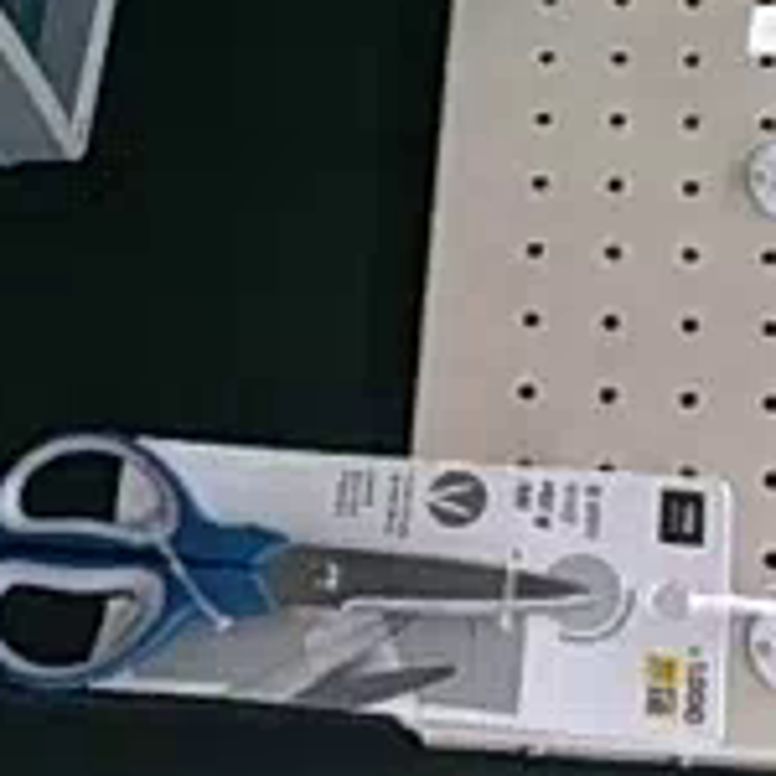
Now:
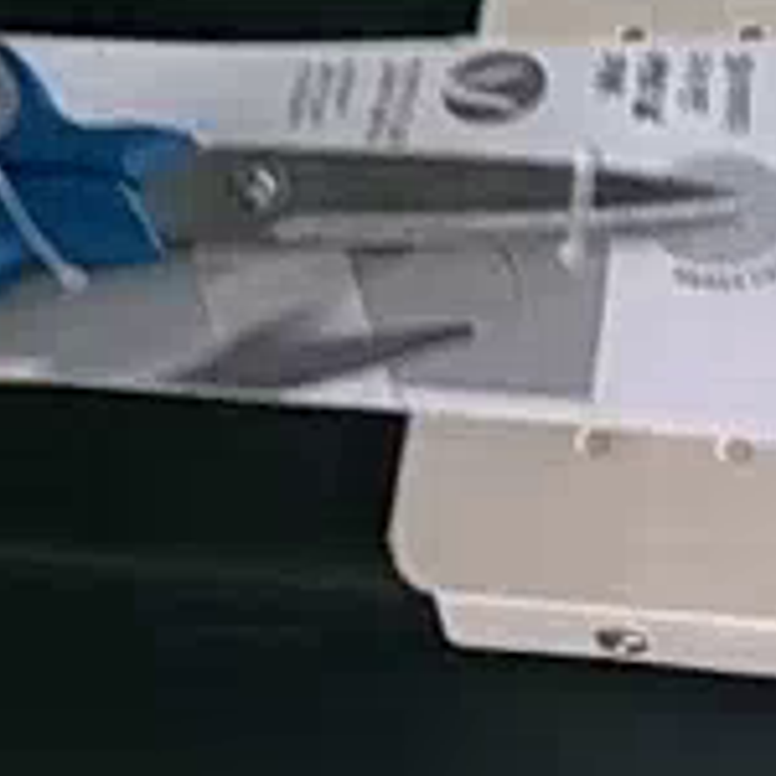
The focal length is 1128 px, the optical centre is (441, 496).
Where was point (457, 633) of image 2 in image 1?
[431, 744]
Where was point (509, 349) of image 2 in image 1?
[475, 682]
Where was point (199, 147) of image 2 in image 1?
[290, 543]
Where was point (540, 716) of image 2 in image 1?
out of view
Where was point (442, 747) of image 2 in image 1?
out of view
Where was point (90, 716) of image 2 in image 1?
out of view
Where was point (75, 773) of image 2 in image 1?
out of view
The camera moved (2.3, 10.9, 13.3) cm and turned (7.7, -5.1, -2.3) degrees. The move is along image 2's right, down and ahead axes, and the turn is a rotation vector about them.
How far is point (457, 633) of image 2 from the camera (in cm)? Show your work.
Same point in image 1: (431, 744)
Lens distortion: small
Corrected for the turn = (431, 744) rotated by (-7.7, 5.1, 2.3) degrees = (520, 911)
Parallax in y = 911 − 633 = 278 px
Pixels from centre = 911 − 496 = 415 px
Depth = (focal length × move down − pixels from centre × move ahead) ÷ parallax = (1128 × 10.9 − 415 × 13.3) ÷ 278 = (12295.2 − 5519.5) ÷ 278 = 6775.7 ÷ 278 = 24.4 cm
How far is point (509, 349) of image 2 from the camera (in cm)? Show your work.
Same point in image 1: (475, 682)
Lens distortion: small
Corrected for the turn = (475, 682) rotated by (-7.7, 5.1, 2.3) degrees = (568, 847)
Parallax in y = 847 − 349 = 498 px
Pixels from centre = 847 − 496 = 351 px
Depth = (focal length × move down − pixels from centre × move ahead) ÷ parallax = (1128 × 10.9 − 351 × 13.3) ÷ 498 = (12295.2 − 4668.3) ÷ 498 = 7626.9 ÷ 498 = 15.3 cm
